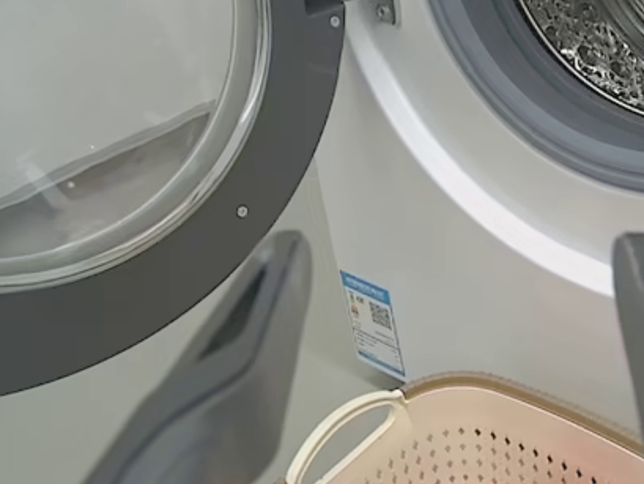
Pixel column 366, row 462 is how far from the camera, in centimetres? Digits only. 54.1
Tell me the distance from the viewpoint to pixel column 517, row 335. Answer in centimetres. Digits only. 57.2
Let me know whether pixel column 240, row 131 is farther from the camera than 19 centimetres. Yes
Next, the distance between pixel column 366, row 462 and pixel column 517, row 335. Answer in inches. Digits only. 5.6
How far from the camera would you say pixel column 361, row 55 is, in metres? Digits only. 0.554
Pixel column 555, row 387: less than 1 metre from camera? Yes
